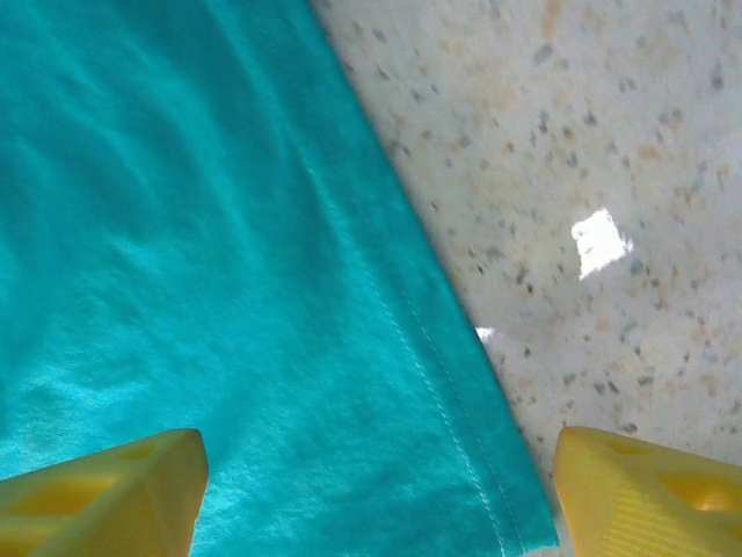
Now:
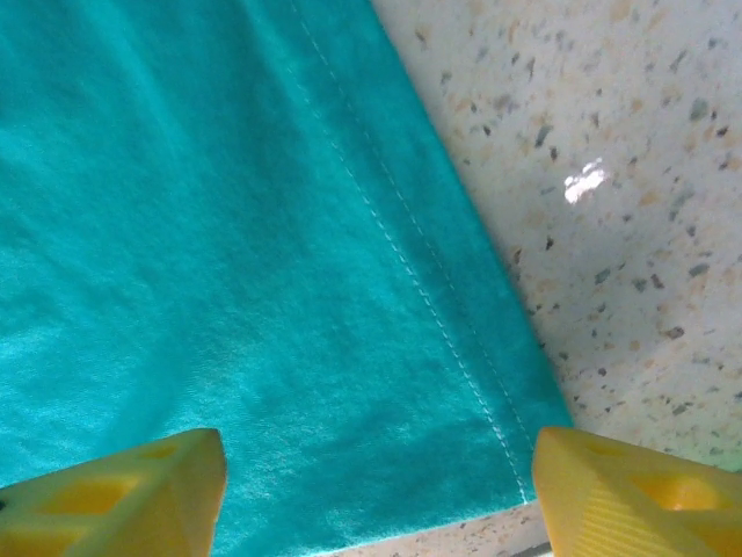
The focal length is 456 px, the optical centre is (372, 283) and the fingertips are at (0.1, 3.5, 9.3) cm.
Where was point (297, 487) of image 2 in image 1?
[316, 530]
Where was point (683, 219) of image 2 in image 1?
[630, 342]
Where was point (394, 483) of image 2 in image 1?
[397, 533]
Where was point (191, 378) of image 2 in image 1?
[243, 433]
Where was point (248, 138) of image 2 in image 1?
[307, 266]
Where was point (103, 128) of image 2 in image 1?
[205, 247]
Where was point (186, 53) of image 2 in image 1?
[270, 209]
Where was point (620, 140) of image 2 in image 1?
[580, 283]
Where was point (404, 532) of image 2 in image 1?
out of view
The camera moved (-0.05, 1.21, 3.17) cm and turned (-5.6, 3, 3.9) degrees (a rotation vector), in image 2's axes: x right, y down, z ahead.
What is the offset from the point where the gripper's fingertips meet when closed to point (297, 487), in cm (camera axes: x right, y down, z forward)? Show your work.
Same point in image 1: (316, 530)
Lens distortion: small
Corrected for the turn = (316, 530) rotated by (5.6, -3, -3.9) degrees = (310, 480)
Disparity in x = 310 - 297 = 13 px
Pixels from centre = 310 - 372 = -62 px
Depth = (focal length * move right - pixels from centre * move ahead) / disparity = (456 * (-0.05) - (-62) * 3.17) / 13 = (-22.8 - (-196.54)) / 13 = 173.74 / 13 = 13.4 cm
Right of the camera = (x - centre x) * depth / focal length = (297 - 372) * 13.4 / 456 = -2.2 cm
Down from the camera = (y - centre y) * depth / focal length = (487 - 283) * 13.4 / 456 = 6.0 cm
From the fingertips = (right, down, depth) - fingertips = (-2.2, 6.0, 13.4) - (0.1, 3.5, 9.3) = (-2.3, 2.5, 4.1) cm
Between the fingers? no
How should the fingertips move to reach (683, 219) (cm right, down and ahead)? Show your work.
Same point in image 1: (630, 342)
Lens distortion: small
Corrected for the turn = (630, 342) rotated by (5.6, -3, -3.9) degrees = (600, 280)
Disparity in x = 600 - 683 = -83 px
Pixels from centre = 600 - 372 = 228 px
Depth = (focal length * move right - pixels from centre * move ahead) / disparity = (456 * (-0.05) - 228 * 3.17) / (-83) = (-22.8 - 722.76) / (-83) = -745.56 / (-83) = 9.0 cm
Right of the camera = (x - centre x) * depth / focal length = (683 - 372) * 9.0 / 456 = 6.1 cm
Down from the camera = (y - centre y) * depth / focal length = (219 - 283) * 9.0 / 456 = -1.3 cm
From the fingertips = (right, down, depth) - fingertips = (6.1, -1.3, 9.0) - (0.1, 3.5, 9.3) = (6.0, -4.8, -0.3) cm
Between the fingers? no
